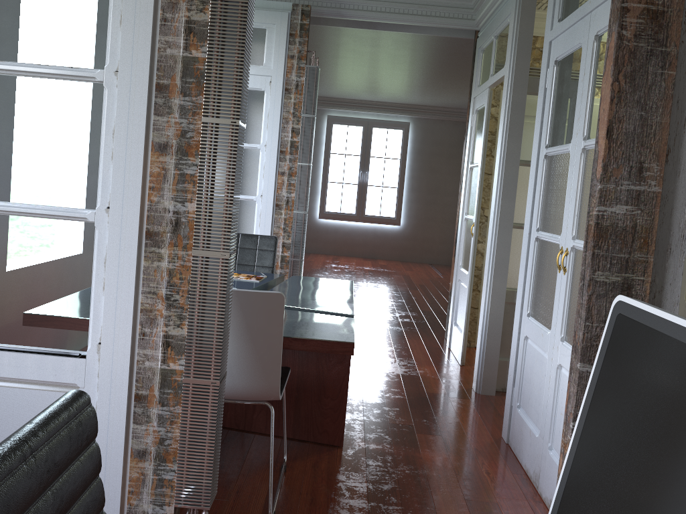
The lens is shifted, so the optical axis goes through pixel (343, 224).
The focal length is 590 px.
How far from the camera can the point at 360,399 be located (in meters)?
3.74

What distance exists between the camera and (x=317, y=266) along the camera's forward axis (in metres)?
9.68

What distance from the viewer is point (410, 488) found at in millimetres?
2666

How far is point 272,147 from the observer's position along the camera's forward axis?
490 cm

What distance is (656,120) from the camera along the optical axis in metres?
1.68

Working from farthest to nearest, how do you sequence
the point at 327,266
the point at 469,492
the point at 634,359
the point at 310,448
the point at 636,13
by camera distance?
the point at 327,266, the point at 310,448, the point at 469,492, the point at 636,13, the point at 634,359

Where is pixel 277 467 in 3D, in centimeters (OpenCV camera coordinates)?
(-31, 113, 275)

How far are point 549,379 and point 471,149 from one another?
105 inches

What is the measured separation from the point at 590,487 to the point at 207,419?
4.48 feet

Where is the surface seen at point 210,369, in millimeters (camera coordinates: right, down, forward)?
(-406, 444, 1813)

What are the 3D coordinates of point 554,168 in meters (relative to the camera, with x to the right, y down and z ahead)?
(1.05, -0.28, 2.95)

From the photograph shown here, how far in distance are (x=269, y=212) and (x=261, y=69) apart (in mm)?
1171

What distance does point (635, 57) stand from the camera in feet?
5.47

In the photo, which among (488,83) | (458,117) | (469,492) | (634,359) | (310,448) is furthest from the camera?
(458,117)

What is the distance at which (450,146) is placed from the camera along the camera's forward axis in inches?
448

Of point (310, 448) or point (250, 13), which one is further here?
point (310, 448)

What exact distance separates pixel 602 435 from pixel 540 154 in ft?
8.63

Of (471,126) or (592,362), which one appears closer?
(592,362)

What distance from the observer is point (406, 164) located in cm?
1142

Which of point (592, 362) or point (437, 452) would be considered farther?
point (437, 452)

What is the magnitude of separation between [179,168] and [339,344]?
114cm

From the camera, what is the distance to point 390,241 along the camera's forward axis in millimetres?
11520

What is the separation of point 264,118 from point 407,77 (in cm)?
425
